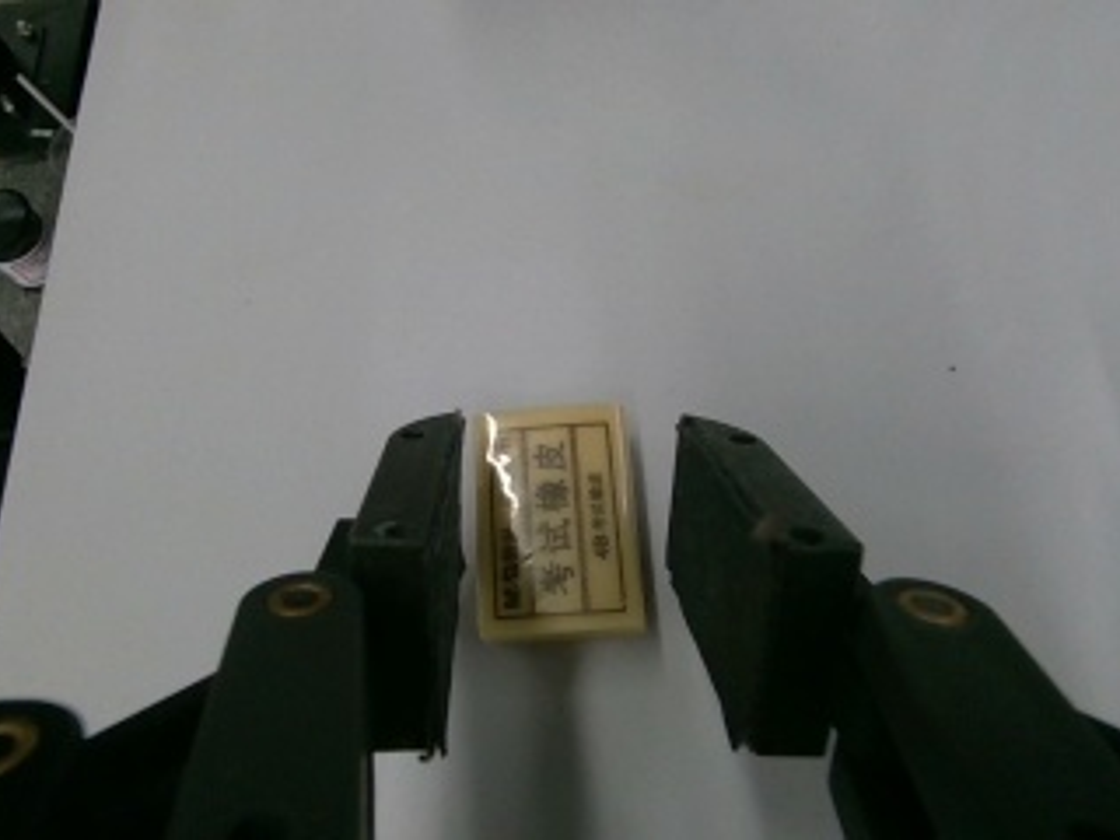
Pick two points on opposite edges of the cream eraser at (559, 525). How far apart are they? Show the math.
Actual size: about 3.2 cm
Edges: (555, 411), (563, 635)
Size in pixels = sqrt((563 - 555)^2 + (635 - 411)^2) = 224 px
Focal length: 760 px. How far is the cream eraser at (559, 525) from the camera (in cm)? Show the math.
Distance = focal length * actual size / size in pixels = 760 * 3.2 / 224 = 10.9 cm
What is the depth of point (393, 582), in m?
0.072
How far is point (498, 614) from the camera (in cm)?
10.4
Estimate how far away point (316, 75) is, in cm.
16.2
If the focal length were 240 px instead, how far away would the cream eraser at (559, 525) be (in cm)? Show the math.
Distance = focal length * actual size / size in pixels = 240 * 3.2 / 224 = 3.4 cm
